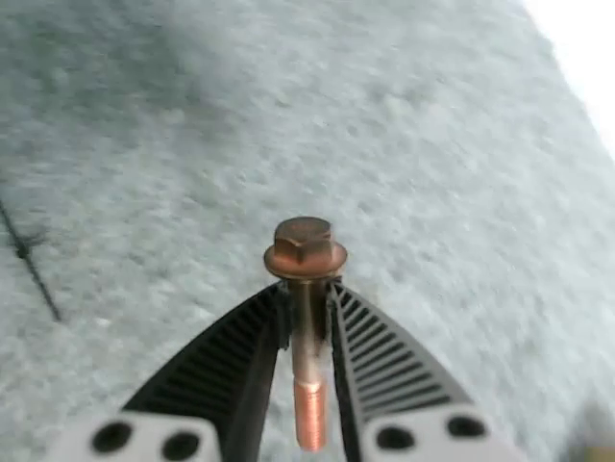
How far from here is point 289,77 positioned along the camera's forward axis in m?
0.258

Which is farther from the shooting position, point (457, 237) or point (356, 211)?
point (457, 237)

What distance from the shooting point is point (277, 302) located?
12.1 cm

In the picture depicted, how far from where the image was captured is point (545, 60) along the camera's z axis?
359 mm

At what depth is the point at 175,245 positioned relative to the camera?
0.712 feet

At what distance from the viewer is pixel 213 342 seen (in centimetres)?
10.3

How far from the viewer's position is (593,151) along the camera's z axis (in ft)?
1.219

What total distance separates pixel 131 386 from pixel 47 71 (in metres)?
0.152

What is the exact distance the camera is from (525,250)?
0.321 m

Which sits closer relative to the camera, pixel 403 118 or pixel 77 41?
pixel 77 41

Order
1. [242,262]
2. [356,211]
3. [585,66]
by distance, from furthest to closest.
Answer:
[585,66], [356,211], [242,262]

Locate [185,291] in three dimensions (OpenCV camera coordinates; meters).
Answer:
(-0.061, 0.031, 0.216)

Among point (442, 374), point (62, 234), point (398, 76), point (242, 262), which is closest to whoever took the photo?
point (442, 374)

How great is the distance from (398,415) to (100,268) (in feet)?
0.549

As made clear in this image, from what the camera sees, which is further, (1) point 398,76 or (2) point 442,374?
(1) point 398,76

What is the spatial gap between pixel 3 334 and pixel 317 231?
151 millimetres

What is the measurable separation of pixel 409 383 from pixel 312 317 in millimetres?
39

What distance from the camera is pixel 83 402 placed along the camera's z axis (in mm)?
191

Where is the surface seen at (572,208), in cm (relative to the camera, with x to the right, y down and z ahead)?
(21.2, -1.7, 35.0)

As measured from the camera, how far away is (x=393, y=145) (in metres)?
0.283

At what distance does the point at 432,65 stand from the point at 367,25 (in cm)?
5.6

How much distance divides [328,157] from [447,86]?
0.380 ft

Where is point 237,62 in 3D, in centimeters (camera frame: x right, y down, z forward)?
(-4.0, -9.4, 24.5)
